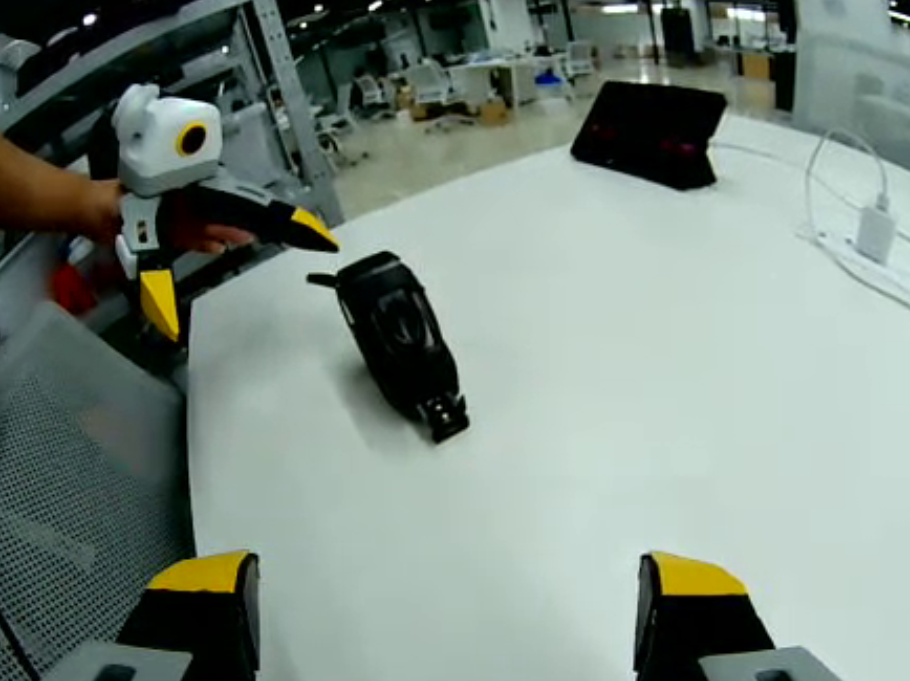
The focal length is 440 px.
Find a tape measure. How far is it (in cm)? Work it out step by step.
Location: (399, 336)
Edge pixels: (353, 264), (462, 431)
Size in pixels = sqrt((462 - 353)**2 + (431 - 264)**2) = 199 px
True size ~ 11.3 cm
Depth = focal length * true size / size in pixels = 440 * 11.3 / 199 = 25.0 cm
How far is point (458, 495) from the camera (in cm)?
21.4
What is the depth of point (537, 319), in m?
0.312
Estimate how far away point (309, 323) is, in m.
0.373
